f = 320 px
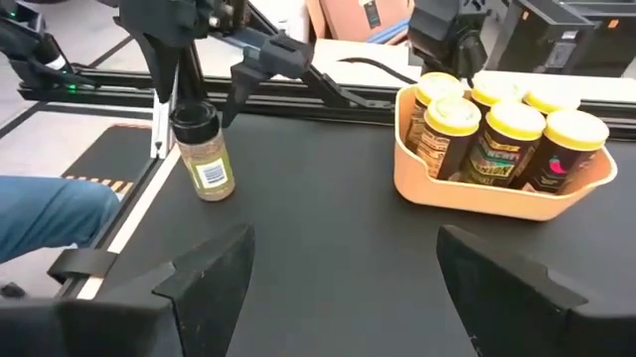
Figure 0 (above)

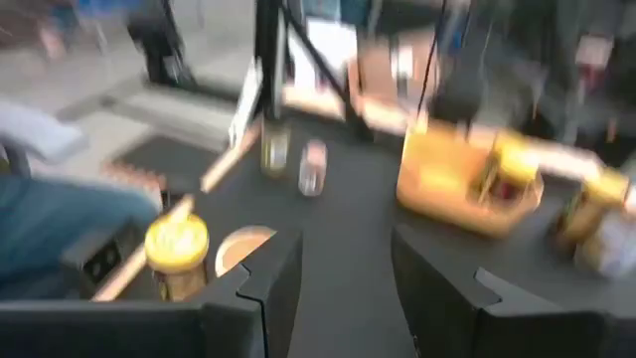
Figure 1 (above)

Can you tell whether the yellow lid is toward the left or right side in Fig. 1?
Left.
